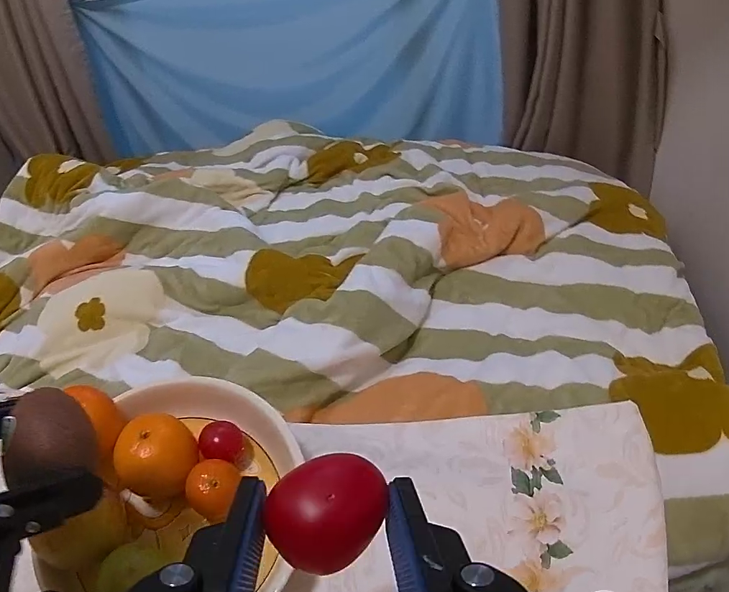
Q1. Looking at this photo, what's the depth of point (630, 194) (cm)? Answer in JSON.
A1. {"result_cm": 89.3}

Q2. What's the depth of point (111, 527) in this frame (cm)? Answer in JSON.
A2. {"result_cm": 20.1}

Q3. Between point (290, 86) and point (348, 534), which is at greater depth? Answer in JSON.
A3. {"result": "point (290, 86)"}

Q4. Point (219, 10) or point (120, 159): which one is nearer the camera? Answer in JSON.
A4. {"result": "point (219, 10)"}

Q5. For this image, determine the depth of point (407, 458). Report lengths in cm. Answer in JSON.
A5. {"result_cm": 28.9}

